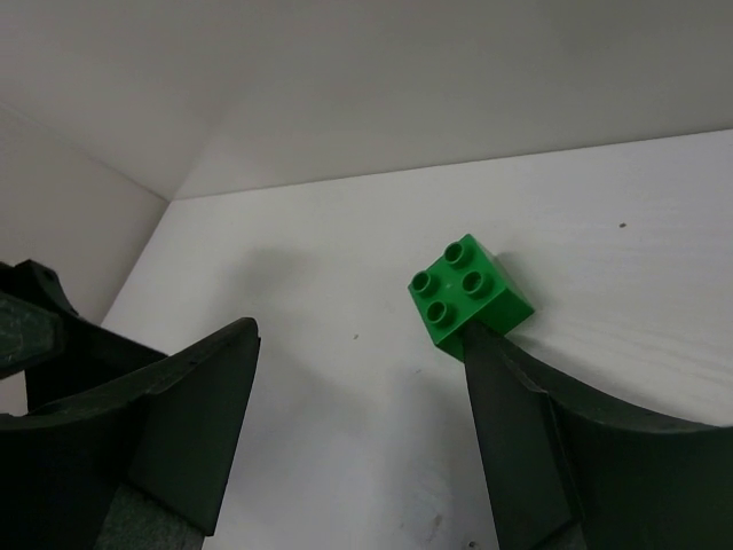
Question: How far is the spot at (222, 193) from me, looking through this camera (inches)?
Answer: Estimated at 18.2 in.

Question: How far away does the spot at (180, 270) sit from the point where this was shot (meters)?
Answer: 0.440 m or so.

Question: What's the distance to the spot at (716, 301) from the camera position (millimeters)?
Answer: I'd estimate 117 mm.

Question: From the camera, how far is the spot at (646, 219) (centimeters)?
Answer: The camera is 14.0 cm from the spot at (646, 219).

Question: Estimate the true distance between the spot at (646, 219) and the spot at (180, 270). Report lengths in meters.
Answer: My estimate is 0.409 m.

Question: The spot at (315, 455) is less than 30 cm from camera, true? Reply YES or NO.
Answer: YES.

